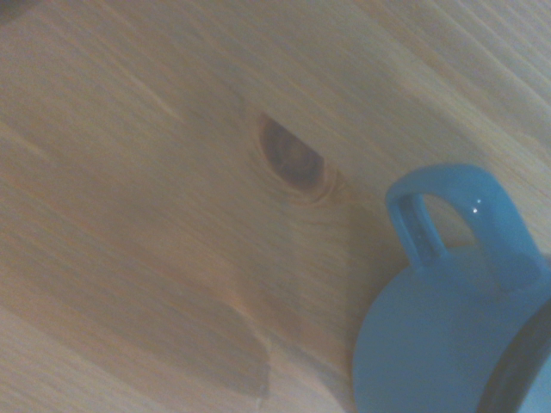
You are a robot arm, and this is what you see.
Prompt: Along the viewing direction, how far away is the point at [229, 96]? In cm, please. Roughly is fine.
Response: 16 cm

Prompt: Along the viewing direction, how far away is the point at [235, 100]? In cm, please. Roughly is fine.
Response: 16 cm

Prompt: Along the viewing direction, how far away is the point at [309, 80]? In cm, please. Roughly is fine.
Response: 17 cm

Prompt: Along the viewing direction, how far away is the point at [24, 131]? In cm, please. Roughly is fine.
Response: 15 cm

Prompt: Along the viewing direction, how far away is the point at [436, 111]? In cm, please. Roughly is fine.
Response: 18 cm

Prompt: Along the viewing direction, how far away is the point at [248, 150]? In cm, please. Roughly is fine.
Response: 16 cm

